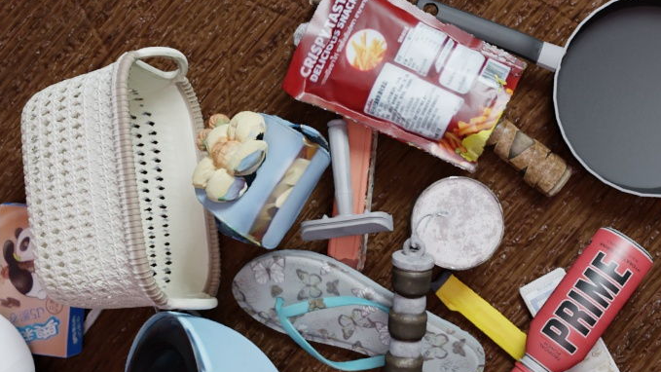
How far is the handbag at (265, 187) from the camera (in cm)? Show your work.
Edge pixels: (313, 128), (222, 233)
True span parallel to the image plane ~ 13.0 cm
Span in the image = sqrt((313 - 222)**2 + (233 - 128)**2) = 139 px
Focal length ~ 890 px
Depth = focal length * true span / span in the image = 890 * 13.0 / 139 = 83.2 cm
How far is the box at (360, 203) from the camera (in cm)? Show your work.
Edge pixels: (361, 123), (344, 263)
True span parallel to the image plane ~ 14.4 cm
Span in the image = sqrt((361 - 344)**2 + (263 - 123)**2) = 141 px
Depth = focal length * true span / span in the image = 890 * 14.4 / 141 = 90.9 cm
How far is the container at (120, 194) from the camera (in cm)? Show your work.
Edge pixels: (128, 51), (128, 308)
True span parallel to the image plane ~ 24.5 cm
Span in the image = 308 - 51 = 257 px
Depth = focal length * true span / span in the image = 890 * 24.5 / 257 = 84.8 cm
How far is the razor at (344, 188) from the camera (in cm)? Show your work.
Edge pixels: (339, 119), (339, 238)
True span parallel to the image plane ~ 11.7 cm
Span in the image = 238 - 119 = 119 px
Depth = focal length * true span / span in the image = 890 * 11.7 / 119 = 87.5 cm
